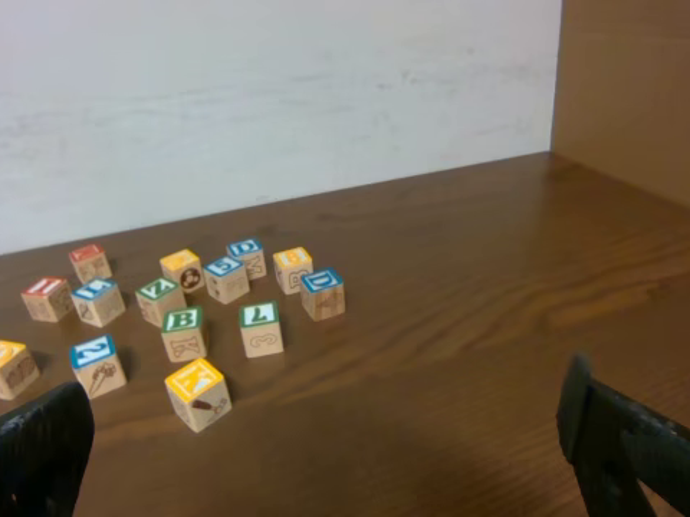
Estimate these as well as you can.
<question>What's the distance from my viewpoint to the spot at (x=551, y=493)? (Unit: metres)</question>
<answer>About 0.257 m</answer>
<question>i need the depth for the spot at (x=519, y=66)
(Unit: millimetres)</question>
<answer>About 676 mm</answer>
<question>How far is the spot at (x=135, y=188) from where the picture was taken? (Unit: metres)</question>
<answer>About 0.561 m</answer>
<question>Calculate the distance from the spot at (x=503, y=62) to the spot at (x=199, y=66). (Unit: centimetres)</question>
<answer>About 41.7 cm</answer>
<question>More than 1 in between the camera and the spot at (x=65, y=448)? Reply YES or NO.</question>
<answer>YES</answer>
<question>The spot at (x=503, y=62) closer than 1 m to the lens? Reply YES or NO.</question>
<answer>YES</answer>
